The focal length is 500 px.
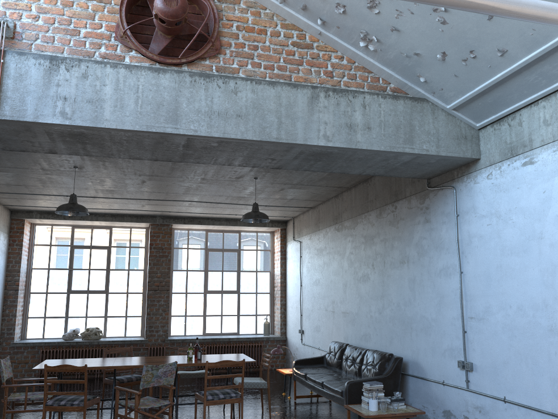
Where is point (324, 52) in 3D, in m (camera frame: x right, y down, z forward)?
(0.52, -1.76, 5.64)

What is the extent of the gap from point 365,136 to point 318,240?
5906mm

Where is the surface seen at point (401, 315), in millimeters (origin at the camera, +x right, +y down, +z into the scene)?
(1813, 1568, 7469)

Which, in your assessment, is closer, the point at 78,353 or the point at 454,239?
the point at 454,239

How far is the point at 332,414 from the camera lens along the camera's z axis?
8.05 metres

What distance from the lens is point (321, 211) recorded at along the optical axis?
437 inches

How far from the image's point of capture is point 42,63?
4.72m

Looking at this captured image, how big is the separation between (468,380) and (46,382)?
530 cm

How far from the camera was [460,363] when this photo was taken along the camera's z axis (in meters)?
5.97

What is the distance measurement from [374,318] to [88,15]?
6.07m

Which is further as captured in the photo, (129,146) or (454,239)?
(454,239)

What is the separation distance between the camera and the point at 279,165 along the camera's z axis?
6.12 meters

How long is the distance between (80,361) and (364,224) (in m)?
5.08

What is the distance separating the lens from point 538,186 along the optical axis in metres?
4.95

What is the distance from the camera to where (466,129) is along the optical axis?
5838 mm

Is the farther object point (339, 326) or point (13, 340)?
point (13, 340)

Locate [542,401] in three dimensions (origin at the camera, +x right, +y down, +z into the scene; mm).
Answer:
(2511, 1820, 4777)

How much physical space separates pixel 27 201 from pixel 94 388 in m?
4.23

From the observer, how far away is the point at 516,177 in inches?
207

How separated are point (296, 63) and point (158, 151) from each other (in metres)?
1.79

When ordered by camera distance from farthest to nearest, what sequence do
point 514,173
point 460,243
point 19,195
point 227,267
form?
point 227,267
point 19,195
point 460,243
point 514,173

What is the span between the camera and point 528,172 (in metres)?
5.08

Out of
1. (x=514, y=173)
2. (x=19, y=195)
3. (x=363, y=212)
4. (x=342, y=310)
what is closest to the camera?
(x=514, y=173)
